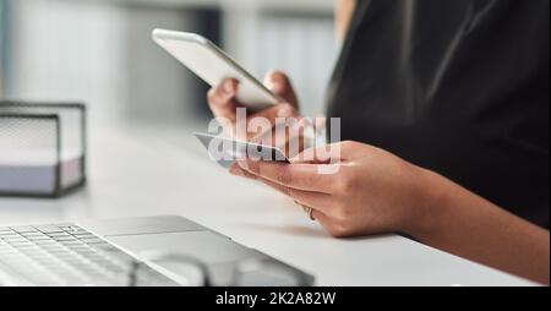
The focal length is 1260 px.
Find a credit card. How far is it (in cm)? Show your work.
Pixel: (238, 149)
Edges: (195, 136), (288, 159)
Apparent size = √((288 - 195)² + (159 - 136)²) = 96 px
True size ≈ 8.0 cm
Depth = focal length × true size / apparent size = 1260 × 8.0 / 96 = 105.0 cm
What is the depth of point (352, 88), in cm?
149.3
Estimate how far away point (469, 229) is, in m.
1.09
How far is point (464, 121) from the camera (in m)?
1.36
